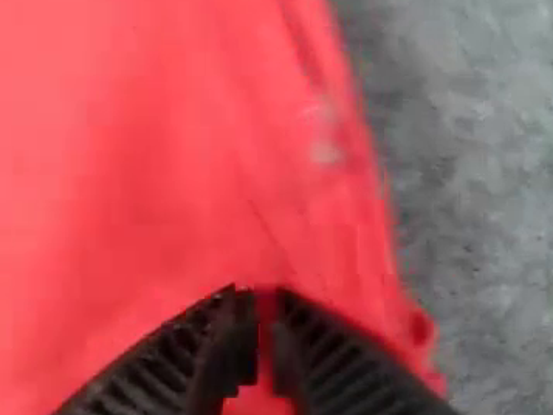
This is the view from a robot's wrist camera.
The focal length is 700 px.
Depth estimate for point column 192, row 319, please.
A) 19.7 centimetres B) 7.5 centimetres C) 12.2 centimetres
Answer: C) 12.2 centimetres
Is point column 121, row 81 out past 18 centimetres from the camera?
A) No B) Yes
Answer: A) No
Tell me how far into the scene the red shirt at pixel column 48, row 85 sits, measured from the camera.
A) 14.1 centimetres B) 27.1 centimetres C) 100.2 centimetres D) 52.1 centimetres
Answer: A) 14.1 centimetres
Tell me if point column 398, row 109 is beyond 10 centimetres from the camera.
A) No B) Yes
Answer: B) Yes
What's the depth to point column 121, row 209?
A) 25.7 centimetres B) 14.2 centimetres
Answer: B) 14.2 centimetres
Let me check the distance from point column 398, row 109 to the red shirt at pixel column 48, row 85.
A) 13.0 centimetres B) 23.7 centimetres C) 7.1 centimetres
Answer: C) 7.1 centimetres
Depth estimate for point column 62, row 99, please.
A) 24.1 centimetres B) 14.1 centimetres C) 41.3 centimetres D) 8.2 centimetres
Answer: B) 14.1 centimetres
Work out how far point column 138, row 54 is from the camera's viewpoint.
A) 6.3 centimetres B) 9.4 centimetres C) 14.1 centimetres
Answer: C) 14.1 centimetres
